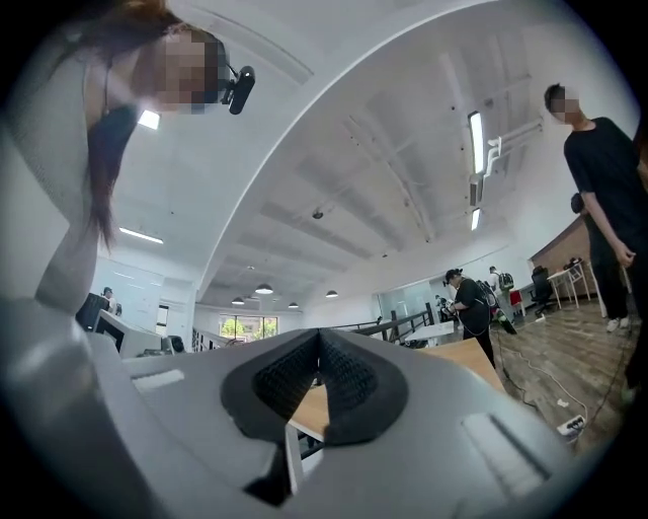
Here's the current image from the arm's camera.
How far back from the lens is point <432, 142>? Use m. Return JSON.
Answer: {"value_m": 1.88}
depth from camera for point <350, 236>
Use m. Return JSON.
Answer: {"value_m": 4.68}
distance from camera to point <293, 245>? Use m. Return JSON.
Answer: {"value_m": 4.78}
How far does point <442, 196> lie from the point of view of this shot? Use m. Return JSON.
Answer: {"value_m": 3.02}
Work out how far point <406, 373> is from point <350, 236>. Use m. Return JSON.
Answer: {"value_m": 4.73}
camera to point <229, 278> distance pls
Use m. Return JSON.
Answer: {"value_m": 5.97}
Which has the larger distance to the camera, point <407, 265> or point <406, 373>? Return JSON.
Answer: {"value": "point <407, 265>"}
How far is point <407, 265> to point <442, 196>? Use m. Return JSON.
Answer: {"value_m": 2.89}
